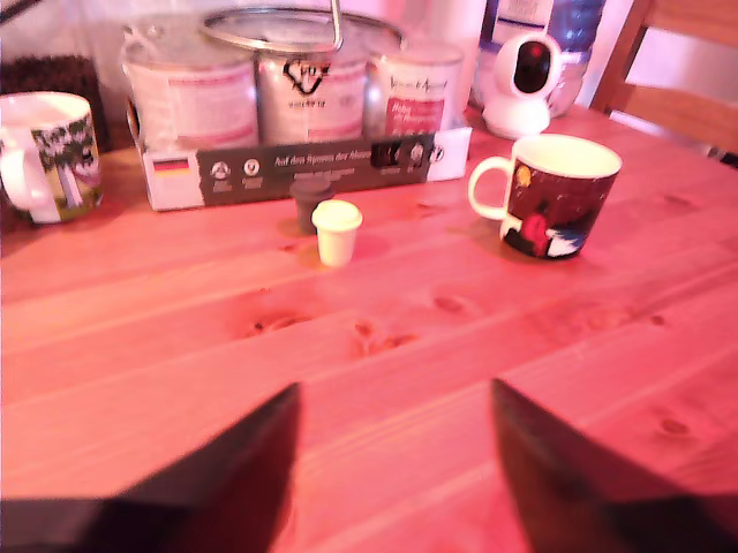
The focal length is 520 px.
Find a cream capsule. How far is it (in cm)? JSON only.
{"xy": [336, 233], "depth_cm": 37.6}
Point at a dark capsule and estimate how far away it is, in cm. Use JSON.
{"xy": [309, 198], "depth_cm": 40.8}
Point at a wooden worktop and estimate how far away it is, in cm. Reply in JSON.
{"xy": [382, 380], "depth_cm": 30.7}
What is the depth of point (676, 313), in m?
0.381
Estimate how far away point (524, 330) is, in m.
0.354
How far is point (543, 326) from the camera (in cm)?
35.9
